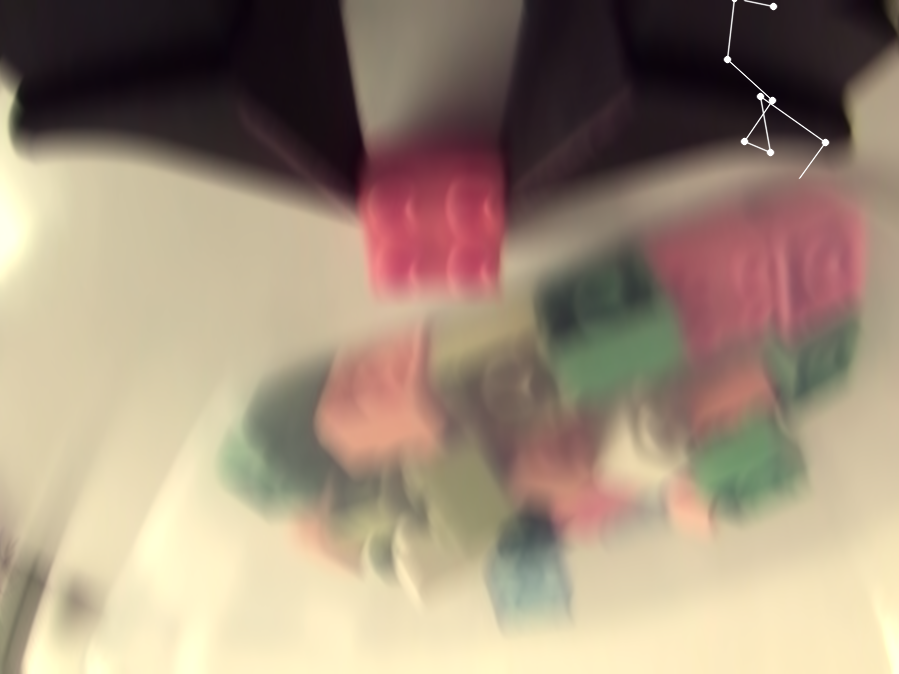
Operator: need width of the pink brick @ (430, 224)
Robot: Maybe 3.1 cm.
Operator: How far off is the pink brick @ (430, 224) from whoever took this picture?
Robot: 10.2 cm, roughly.
